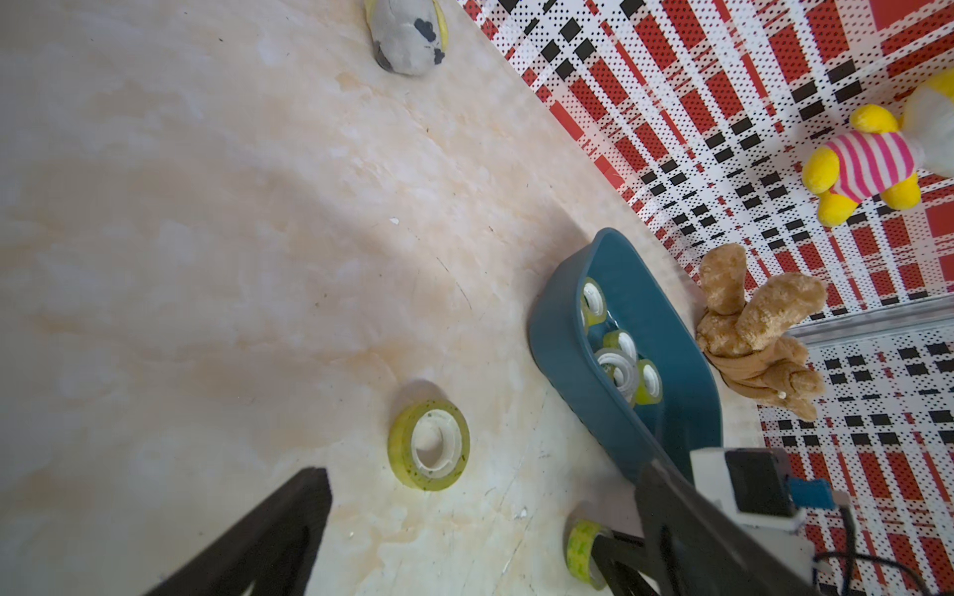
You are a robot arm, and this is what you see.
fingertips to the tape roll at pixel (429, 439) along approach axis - 9.0 centimeters
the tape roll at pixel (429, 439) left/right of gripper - left
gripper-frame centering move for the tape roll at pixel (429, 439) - left: 3.3 centimeters / down: 8.7 centimeters
